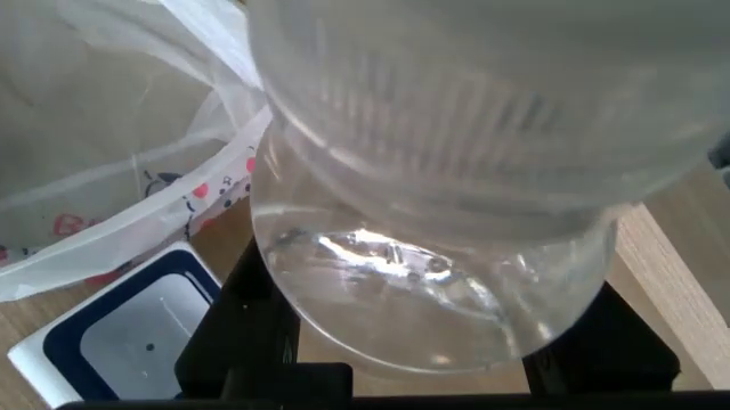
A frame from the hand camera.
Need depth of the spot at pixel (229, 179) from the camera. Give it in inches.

It's about 11.6 in away.

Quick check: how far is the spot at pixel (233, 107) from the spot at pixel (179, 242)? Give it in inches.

Looks like 4.9 in.

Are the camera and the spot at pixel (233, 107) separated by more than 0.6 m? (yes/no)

no

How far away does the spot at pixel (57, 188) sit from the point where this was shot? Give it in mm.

Close to 268 mm.

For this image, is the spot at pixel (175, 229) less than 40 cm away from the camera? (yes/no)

yes

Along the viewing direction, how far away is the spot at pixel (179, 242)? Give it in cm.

Somewhere near 27.1 cm.

